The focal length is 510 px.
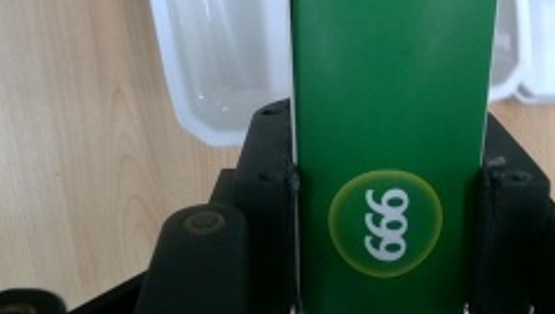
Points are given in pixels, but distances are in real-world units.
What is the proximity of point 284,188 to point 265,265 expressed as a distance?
0.014 meters

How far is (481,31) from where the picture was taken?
0.231 ft

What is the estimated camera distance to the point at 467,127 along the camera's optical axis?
0.250ft

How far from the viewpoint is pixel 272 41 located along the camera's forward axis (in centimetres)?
35.7

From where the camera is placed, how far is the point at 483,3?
0.226ft

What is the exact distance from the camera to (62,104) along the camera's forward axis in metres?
0.359

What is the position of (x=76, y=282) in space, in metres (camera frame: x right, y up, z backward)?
(-0.141, -0.088, -0.385)

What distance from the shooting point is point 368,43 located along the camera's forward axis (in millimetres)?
73

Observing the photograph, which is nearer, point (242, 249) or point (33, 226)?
point (242, 249)

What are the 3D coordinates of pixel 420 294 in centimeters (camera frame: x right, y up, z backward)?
(2.5, -2.3, -8.7)

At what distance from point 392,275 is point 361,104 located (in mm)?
30

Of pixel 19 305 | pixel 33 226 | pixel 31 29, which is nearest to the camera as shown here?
pixel 19 305

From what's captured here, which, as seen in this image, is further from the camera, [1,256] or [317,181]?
[1,256]

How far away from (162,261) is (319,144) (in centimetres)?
2.8

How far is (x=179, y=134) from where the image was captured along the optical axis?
36.7cm

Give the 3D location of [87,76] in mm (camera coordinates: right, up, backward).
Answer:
(-127, 56, -355)

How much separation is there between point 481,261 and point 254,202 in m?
0.037

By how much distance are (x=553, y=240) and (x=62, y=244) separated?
36.5cm

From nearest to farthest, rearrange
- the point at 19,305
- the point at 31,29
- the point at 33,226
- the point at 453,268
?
the point at 19,305 < the point at 453,268 < the point at 31,29 < the point at 33,226

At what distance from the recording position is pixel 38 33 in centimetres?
34.8

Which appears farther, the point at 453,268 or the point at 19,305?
the point at 453,268

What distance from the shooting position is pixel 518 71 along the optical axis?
9.54 inches
